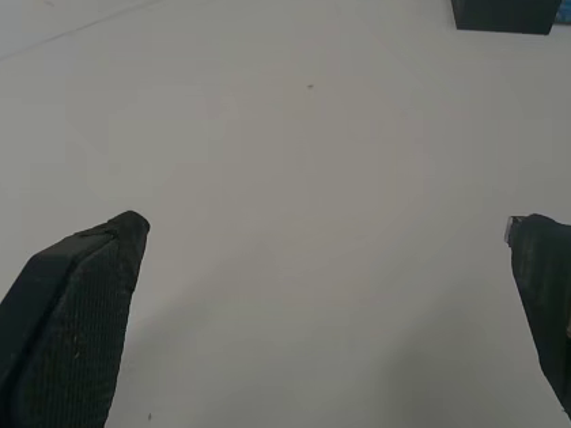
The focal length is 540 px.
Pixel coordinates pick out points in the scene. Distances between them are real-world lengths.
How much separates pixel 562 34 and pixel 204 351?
22.8 centimetres

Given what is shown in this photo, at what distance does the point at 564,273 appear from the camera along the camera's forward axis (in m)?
0.081

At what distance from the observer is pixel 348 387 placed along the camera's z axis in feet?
0.448

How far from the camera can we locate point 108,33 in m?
0.268

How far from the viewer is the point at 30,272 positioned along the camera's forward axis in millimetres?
74

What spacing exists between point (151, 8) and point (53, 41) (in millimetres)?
54

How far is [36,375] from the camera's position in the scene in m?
0.062

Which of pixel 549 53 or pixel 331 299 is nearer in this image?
pixel 331 299

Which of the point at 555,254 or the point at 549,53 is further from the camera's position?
the point at 549,53

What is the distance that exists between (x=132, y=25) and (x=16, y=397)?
249 millimetres

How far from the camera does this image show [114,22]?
274mm

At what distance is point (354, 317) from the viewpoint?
0.151 m

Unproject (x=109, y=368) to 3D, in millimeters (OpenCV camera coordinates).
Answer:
(-27, 24, 84)

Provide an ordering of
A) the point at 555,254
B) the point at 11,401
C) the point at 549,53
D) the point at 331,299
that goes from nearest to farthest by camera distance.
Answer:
1. the point at 11,401
2. the point at 555,254
3. the point at 331,299
4. the point at 549,53

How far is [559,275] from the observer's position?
8.3cm

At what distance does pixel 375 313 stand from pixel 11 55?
0.219m

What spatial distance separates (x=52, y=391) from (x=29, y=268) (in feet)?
0.062

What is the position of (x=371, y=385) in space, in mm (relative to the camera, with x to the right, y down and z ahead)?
(21, 43, 136)

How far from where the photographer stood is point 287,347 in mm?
145

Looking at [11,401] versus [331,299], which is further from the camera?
[331,299]

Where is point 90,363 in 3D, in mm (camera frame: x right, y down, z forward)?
(-27, 21, 76)

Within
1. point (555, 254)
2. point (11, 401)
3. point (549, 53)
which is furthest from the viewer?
point (549, 53)
